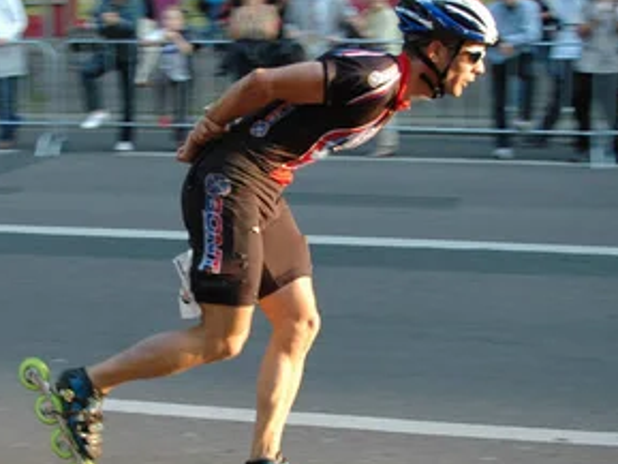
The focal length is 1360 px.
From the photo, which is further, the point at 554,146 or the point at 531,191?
the point at 554,146

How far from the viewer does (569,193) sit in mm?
11433

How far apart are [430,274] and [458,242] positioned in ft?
3.34

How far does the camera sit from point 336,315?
7410 mm

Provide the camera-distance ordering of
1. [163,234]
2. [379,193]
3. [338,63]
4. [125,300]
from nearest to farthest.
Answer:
[338,63]
[125,300]
[163,234]
[379,193]

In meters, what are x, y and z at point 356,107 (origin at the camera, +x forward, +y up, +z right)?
(4.19, 0.38, 0.14)

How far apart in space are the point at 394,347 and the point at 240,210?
2619 mm

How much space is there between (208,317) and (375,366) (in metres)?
2.15

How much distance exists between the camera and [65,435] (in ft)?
15.2

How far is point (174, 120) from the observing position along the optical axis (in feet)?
46.9

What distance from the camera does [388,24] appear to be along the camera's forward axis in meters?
13.7

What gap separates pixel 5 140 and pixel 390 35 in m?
4.22

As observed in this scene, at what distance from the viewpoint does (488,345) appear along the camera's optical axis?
22.5ft

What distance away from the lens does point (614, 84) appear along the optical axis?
13240mm

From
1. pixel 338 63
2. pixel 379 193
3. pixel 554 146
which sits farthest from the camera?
pixel 554 146

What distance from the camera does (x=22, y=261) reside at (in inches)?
343

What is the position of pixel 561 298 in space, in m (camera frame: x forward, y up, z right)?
(7.85, -0.38, 1.43)

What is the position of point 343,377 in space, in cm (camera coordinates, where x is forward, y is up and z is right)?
(629, -67, 16)

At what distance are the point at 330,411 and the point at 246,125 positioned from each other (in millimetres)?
1788

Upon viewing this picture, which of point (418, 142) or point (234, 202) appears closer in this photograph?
point (234, 202)

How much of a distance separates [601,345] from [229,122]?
3235mm

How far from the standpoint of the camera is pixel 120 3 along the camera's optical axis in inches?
576

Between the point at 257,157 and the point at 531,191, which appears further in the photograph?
the point at 531,191
